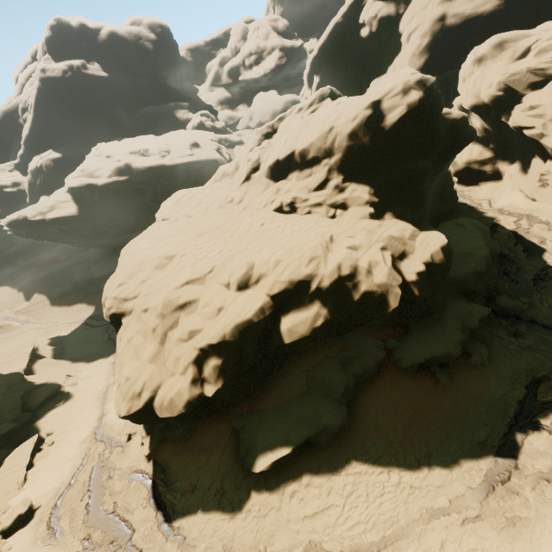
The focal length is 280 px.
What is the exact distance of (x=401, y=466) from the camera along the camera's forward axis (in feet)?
32.2

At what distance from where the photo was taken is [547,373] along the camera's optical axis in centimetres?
1108

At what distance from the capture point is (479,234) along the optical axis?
17.0 metres

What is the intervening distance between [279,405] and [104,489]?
32.1 feet

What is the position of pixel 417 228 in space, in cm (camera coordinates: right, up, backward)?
(634, 215, -1241)

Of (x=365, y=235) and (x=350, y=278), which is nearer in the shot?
(x=350, y=278)

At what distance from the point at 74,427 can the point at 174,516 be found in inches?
612

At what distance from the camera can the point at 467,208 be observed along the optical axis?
2348 centimetres

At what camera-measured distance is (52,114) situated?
62562 mm

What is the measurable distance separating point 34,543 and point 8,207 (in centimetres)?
7320

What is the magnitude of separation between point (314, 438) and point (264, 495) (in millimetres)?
2696

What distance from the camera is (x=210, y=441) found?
1219cm

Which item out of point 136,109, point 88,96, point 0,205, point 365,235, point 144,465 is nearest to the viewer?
point 365,235

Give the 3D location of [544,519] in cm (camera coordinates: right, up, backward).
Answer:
(783, -710, -804)

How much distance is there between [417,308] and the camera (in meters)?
11.9

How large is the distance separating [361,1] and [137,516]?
54.7m

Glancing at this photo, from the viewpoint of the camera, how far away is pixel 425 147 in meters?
13.2

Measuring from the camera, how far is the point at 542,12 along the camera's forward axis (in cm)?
2500

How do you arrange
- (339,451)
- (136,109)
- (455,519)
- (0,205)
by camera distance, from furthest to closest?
(136,109)
(0,205)
(339,451)
(455,519)

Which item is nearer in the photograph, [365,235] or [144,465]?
[365,235]

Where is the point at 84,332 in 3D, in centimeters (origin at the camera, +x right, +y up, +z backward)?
(-2844, -841, -4109)

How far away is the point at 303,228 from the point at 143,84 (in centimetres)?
8337
